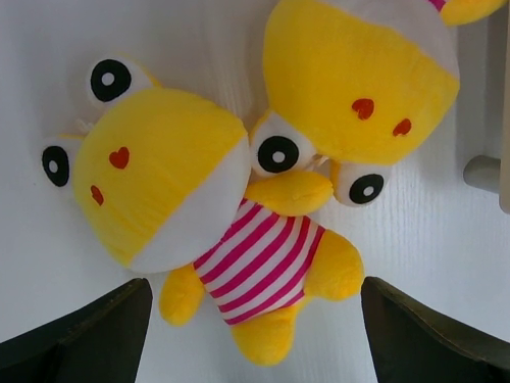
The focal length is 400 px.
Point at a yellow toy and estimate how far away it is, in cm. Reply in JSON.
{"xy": [227, 232], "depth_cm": 23.1}
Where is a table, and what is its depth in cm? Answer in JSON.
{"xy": [3, 75], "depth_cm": 25.2}
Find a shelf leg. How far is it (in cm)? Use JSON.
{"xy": [492, 175], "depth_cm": 28.1}
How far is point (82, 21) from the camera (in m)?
0.247
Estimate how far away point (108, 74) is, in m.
0.214
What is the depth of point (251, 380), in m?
0.341
